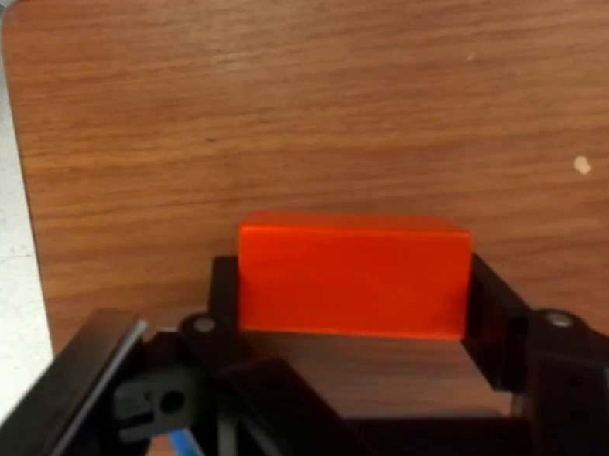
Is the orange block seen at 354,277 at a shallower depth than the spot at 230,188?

yes

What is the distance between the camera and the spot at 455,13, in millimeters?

177 millimeters from the camera.

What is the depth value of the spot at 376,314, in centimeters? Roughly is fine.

I'd estimate 15 centimeters.

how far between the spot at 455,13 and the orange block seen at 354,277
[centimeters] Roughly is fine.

That's roughly 9 centimeters.

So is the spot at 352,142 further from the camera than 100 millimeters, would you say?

yes

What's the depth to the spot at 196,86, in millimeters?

Depth: 184 millimeters.

